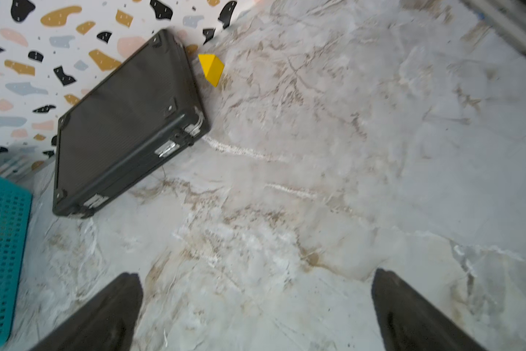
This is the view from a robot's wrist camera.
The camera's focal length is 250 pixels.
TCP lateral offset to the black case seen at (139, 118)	Left by 188 millimetres
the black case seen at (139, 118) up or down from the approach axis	Down
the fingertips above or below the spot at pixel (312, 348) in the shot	Above
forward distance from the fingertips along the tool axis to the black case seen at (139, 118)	299 millimetres
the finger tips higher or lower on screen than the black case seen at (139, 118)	Lower
